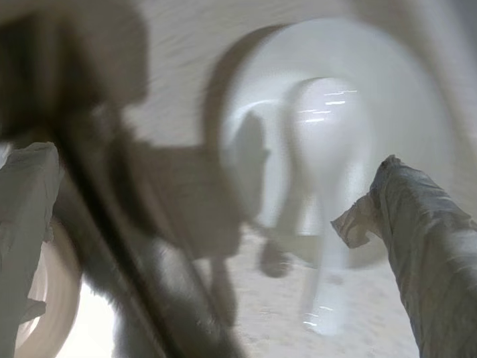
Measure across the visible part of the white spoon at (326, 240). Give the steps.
Actual size: about 14.7 cm
Endpoints: (326, 78), (326, 334)
Apparent size = 334 - 78 = 256 px
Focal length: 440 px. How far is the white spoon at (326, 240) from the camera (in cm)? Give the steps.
Depth = focal length * actual size / apparent size = 440 * 14.7 / 256 = 25.3 cm
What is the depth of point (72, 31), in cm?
22.9
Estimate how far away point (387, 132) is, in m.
0.25
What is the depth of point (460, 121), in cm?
24.2
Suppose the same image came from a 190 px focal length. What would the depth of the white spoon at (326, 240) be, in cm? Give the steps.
Depth = focal length * actual size / apparent size = 190 * 14.7 / 256 = 10.9 cm
